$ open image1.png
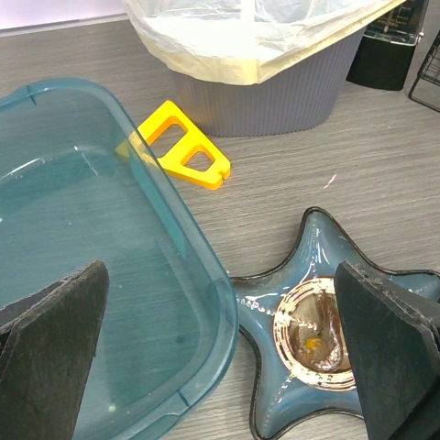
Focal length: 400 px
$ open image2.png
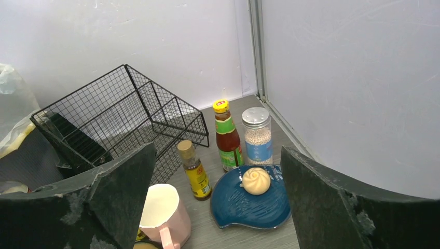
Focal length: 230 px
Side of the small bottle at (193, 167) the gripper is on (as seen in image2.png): right
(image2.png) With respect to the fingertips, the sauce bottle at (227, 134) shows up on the right side of the frame.
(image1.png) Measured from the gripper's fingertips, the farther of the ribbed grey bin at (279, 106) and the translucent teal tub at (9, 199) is the translucent teal tub.
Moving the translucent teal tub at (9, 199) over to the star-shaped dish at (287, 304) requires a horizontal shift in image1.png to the right.
